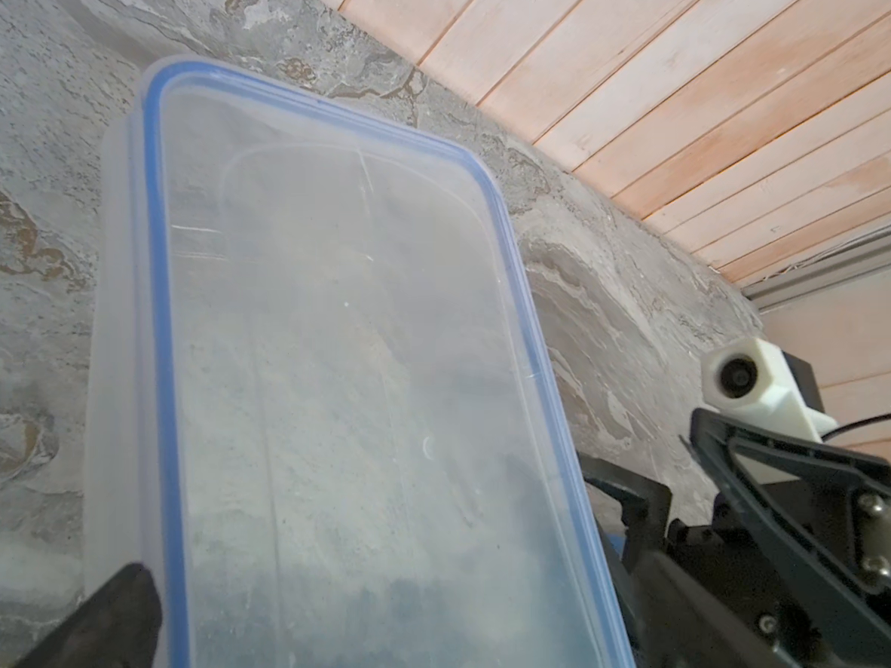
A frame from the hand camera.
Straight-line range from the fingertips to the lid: 144mm.
